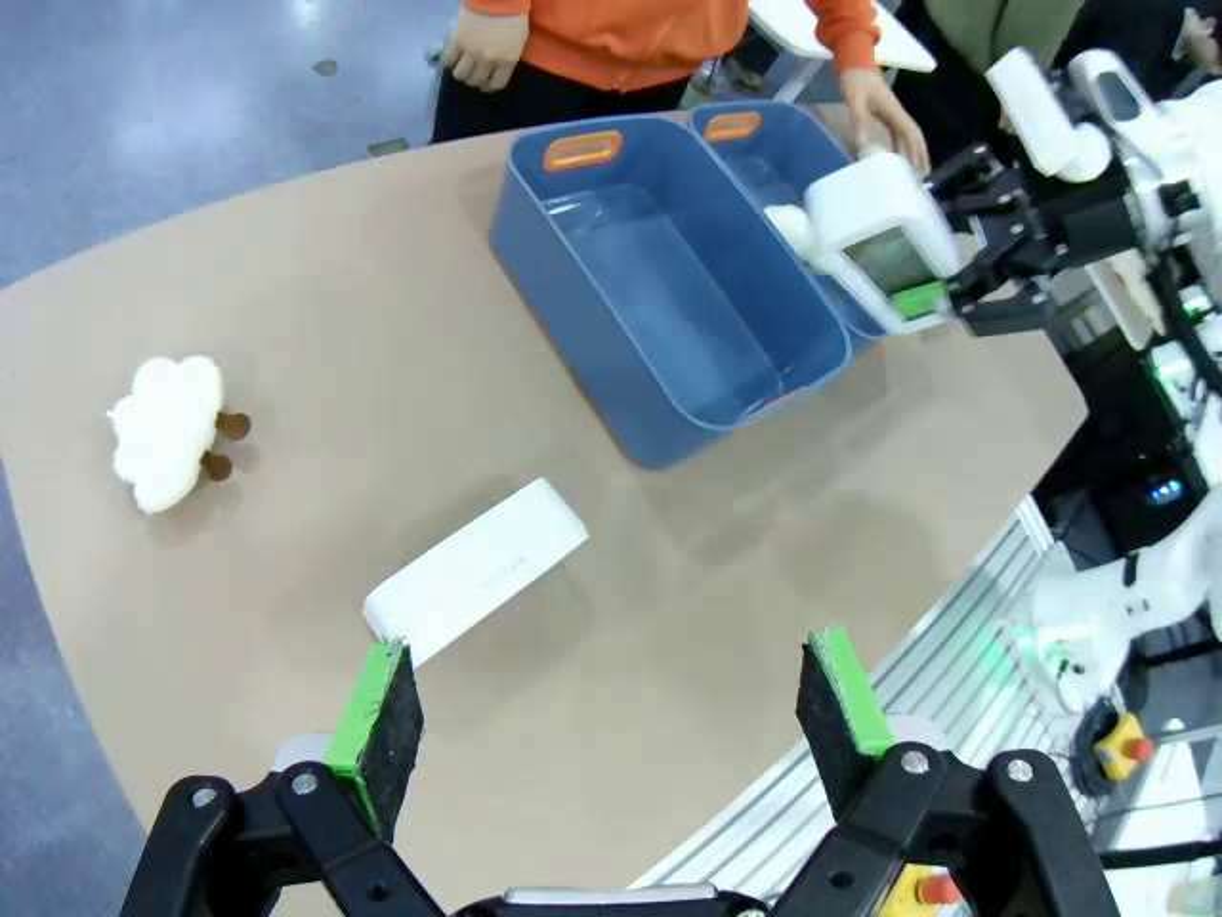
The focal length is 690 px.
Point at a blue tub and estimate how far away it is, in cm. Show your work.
Position in the image: (680, 314)
Edge pixels: (560, 126), (752, 419)
Apparent size = √((752 − 560)² + (419 − 126)²) = 350 px
Actual size ≈ 29.6 cm
Distance = focal length × actual size / apparent size = 690 × 29.6 / 350 = 58.4 cm
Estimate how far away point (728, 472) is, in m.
0.56
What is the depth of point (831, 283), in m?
0.70
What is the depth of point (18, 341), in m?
0.37
